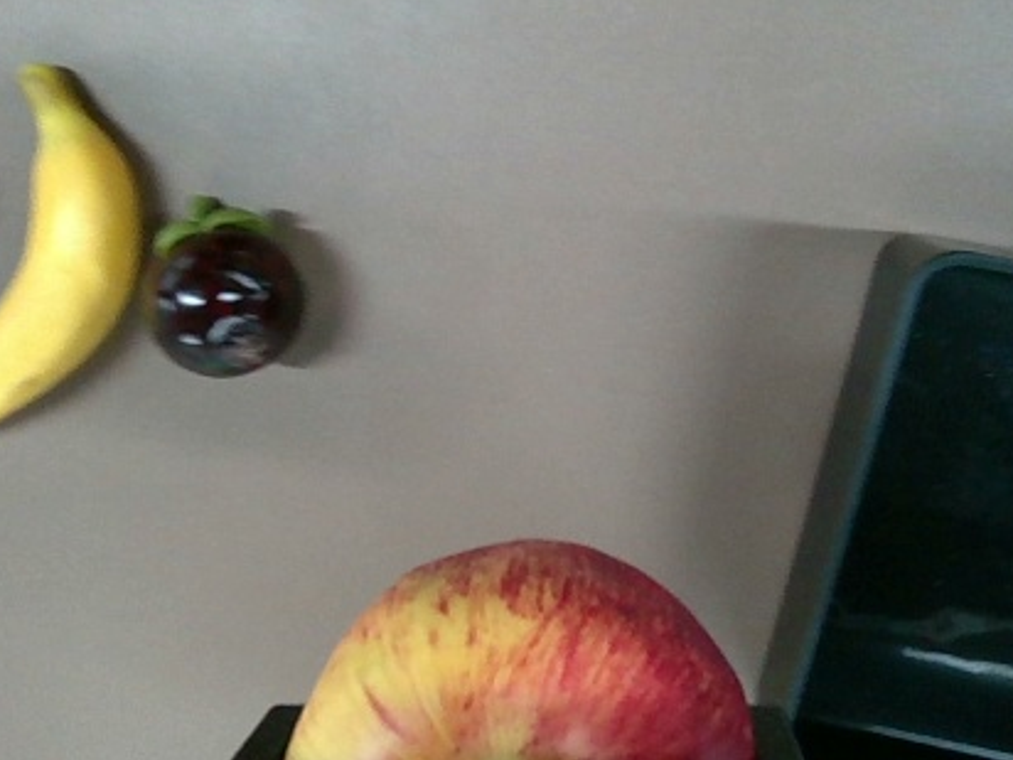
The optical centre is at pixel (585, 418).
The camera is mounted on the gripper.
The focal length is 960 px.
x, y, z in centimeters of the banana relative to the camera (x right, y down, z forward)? -21.3, -4.7, 38.5
